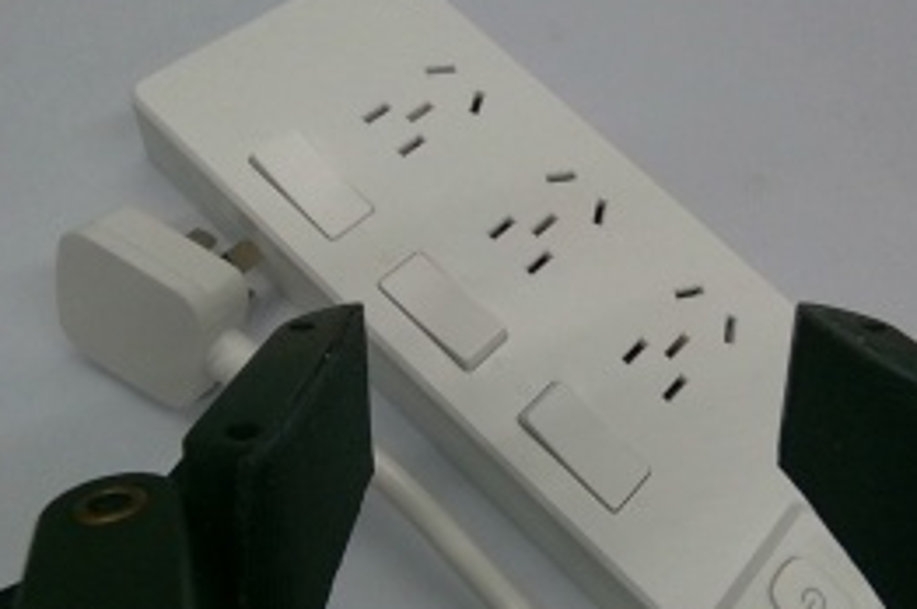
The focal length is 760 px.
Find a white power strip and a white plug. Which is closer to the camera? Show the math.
White power strip: at (355, 134), depth ≈ 18.6 cm
White plug: at (155, 295), depth ≈ 15.1 cm
Depths: 15.1 < 18.6
Answer: white plug
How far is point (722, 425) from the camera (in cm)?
17.5
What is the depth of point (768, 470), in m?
0.17
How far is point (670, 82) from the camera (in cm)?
24.9
